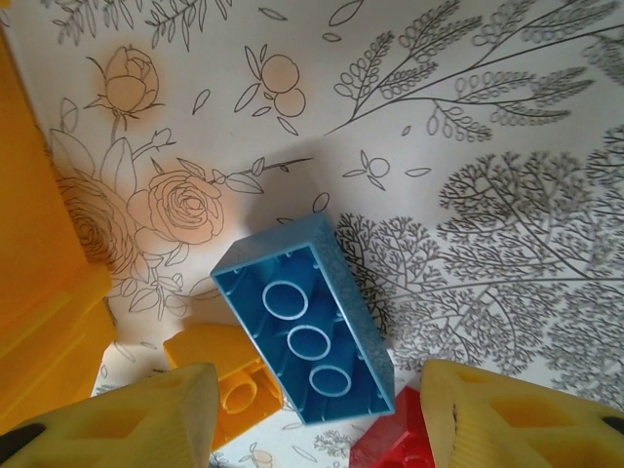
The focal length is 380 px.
The orange bin @ (x=29, y=243) is fixed in place; which horizontal direction should the upturned blue lego @ (x=304, y=322) be shifted to reach it?
left
Considering only the vertical axis of the image, is the upturned blue lego @ (x=304, y=322) down or up from the orange bin @ (x=29, y=243)?
down
If the camera-carrying gripper advances 1.2 inches, do the fingertips travel past the point even with the upturned blue lego @ (x=304, y=322)?
yep
